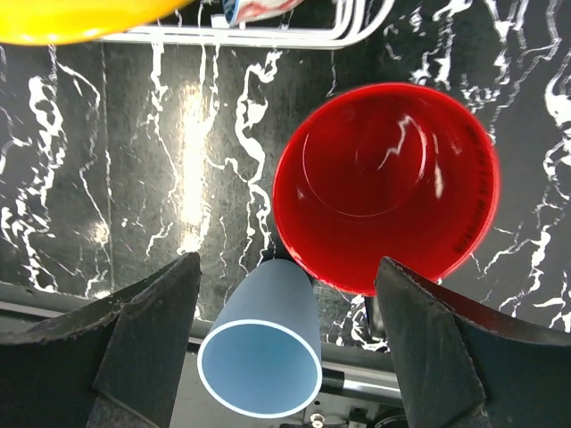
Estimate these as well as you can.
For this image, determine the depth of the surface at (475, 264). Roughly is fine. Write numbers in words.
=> twenty-nine centimetres
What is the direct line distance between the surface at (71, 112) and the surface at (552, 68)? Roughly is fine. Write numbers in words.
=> thirty-six centimetres
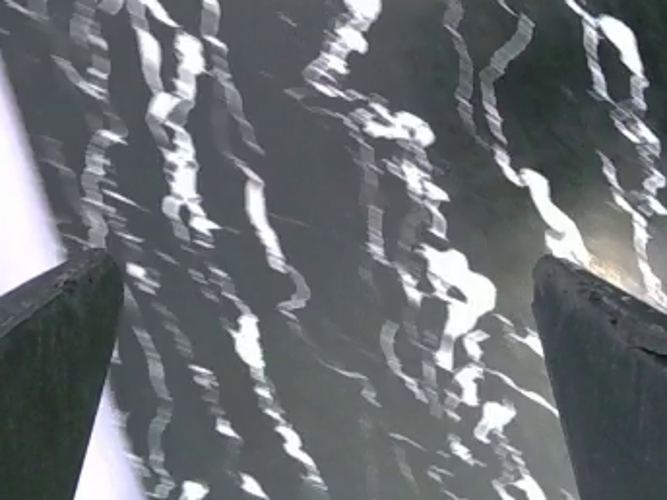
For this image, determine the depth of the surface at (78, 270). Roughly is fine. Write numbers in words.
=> thirteen centimetres
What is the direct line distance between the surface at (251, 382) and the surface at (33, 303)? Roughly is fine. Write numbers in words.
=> thirty-two centimetres
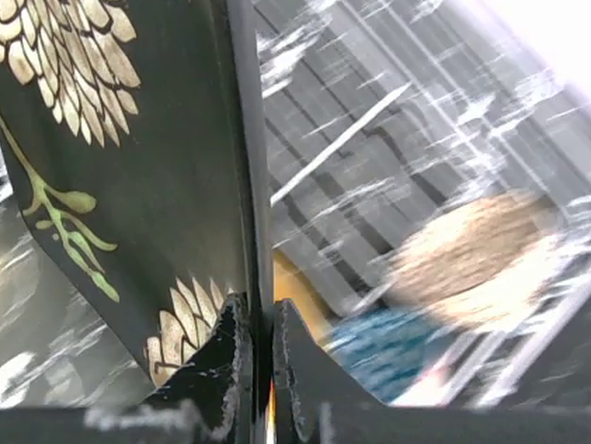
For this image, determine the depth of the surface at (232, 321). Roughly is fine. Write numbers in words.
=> twelve centimetres
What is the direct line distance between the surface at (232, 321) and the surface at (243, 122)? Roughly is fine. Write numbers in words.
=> four centimetres
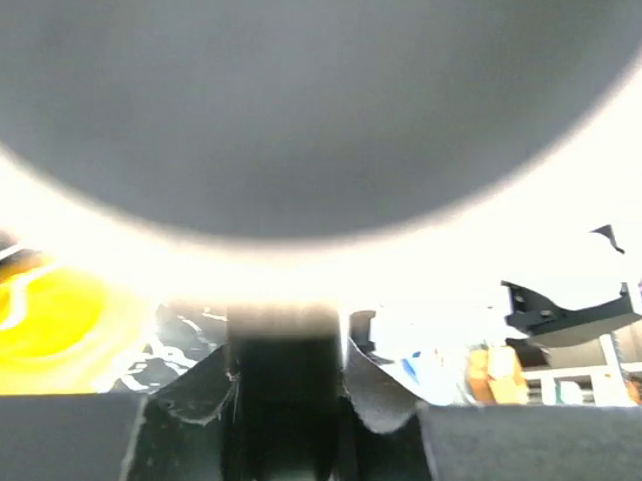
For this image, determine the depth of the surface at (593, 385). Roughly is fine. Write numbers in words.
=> three hundred thirty-four centimetres
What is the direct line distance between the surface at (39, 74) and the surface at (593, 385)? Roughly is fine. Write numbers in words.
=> three hundred ninety-nine centimetres
